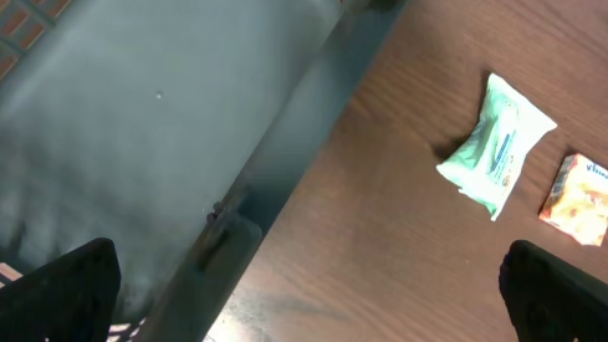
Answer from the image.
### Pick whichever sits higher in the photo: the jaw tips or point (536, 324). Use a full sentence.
The jaw tips are higher in the photo.

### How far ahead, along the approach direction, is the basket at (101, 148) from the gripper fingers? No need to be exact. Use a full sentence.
The fingertips would draw level with the basket at (101, 148) after a forward move of 25 cm.

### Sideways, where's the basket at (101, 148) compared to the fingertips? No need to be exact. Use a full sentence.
The left-right offset of the basket at (101, 148) with respect to the end effector is 19 cm to the left.

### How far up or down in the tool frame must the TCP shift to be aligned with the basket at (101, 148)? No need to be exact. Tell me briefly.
It's 11 cm down in the gripper's frame.

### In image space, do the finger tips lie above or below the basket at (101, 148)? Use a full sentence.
In the photo, the finger tips are below the basket at (101, 148).

